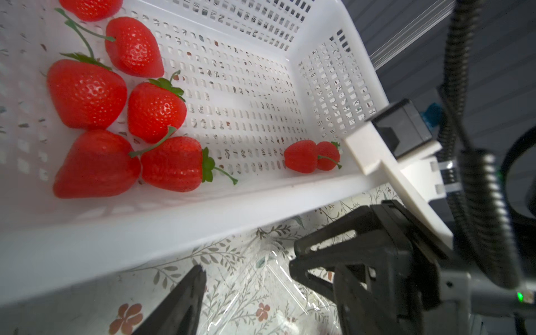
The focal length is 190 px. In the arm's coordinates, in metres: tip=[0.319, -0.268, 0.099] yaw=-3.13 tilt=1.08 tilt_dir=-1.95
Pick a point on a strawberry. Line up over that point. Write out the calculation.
Strawberry: at (99, 171)
Going straight down, the gripper lands at: (210, 274)
Error right in the picture ~ -0.085 m
Error up in the picture ~ 0.050 m
Picture right, in the arm's axes = (cos(yaw), sin(yaw)) = (cos(-3.13), sin(-3.13)) = (-1.000, -0.012)
Picture up, in the arm's axes = (-sin(yaw), cos(yaw)) = (0.012, -1.000)
Move = error right * picture right + error up * picture up = -0.085 * (-1.000, -0.012) + 0.050 * (0.012, -1.000) = (0.086, -0.049) m
New position = tip + move = (0.319, -0.268) + (0.086, -0.049) = (0.405, -0.317) m
Distance to move = sqrt(0.086**2 + (-0.049)**2) = 0.099 m
Lined up before the move (within 0.02 m)? 0.099 >= 0.02, so no
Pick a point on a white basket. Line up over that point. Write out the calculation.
White basket: at (280, 81)
Going straight down, the gripper lands at: (210, 274)
Error right in the picture ~ 0.074 m
Error up in the picture ~ 0.252 m
Picture right, in the arm's axes = (cos(yaw), sin(yaw)) = (cos(-3.13), sin(-3.13)) = (-1.000, -0.012)
Picture up, in the arm's axes = (-sin(yaw), cos(yaw)) = (0.012, -1.000)
Move = error right * picture right + error up * picture up = 0.074 * (-1.000, -0.012) + 0.252 * (0.012, -1.000) = (-0.071, -0.253) m
New position = tip + move = (0.319, -0.268) + (-0.071, -0.253) = (0.248, -0.521) m
Distance to move = sqrt((-0.071)**2 + (-0.253)**2) = 0.263 m
Lined up before the move (within 0.02 m)? 0.263 >= 0.02, so no
